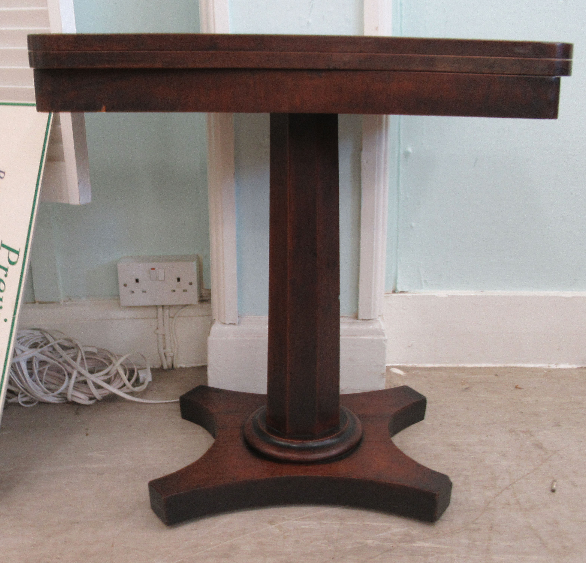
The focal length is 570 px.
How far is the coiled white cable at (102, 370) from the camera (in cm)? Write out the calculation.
Edges: (18, 402), (177, 399)
Real size: about 33.0 cm
Apparent size = sqrt((177 - 18)^2 + (402 - 399)^2) = 159 px
Depth = focal length * real size / apparent size = 570 * 33.0 / 159 = 118.3 cm
